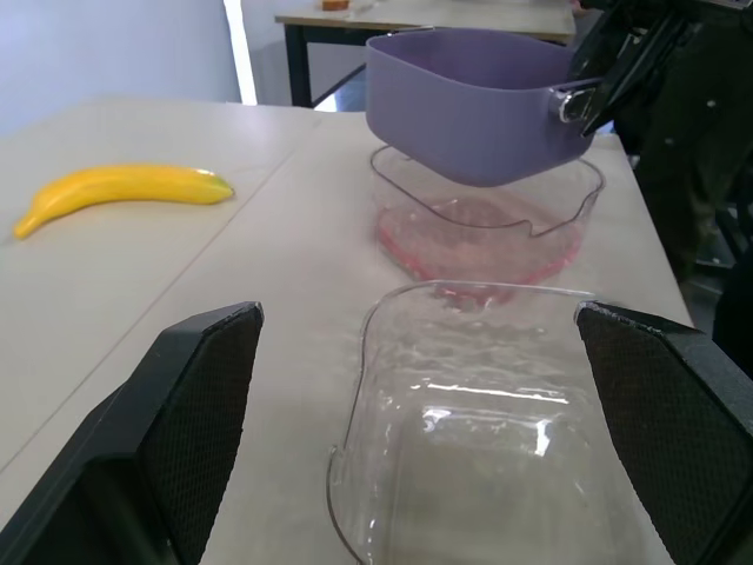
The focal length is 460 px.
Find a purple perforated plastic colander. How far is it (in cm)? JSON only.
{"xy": [470, 111], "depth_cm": 26.3}
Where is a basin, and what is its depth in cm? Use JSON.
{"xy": [470, 230], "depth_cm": 29.8}
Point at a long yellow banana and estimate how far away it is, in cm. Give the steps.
Location: (119, 186)
Edges: (27, 208), (216, 174)
Size in pixels = √((216 − 27)² + (208 − 174)²) = 192 px
Real size ≈ 16.9 cm
Distance = focal length × real size / size in pixels = 460 × 16.9 / 192 = 40.5 cm
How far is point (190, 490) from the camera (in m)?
0.066
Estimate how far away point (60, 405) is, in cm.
26.8
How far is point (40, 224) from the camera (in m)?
0.415
